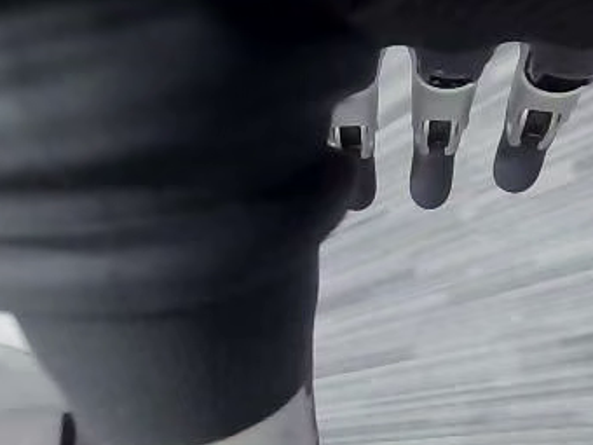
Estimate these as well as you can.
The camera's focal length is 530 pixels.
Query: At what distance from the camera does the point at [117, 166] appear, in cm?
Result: approximately 5 cm
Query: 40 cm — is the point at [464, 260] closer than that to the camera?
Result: no
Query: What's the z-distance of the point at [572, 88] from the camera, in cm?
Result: approximately 12 cm
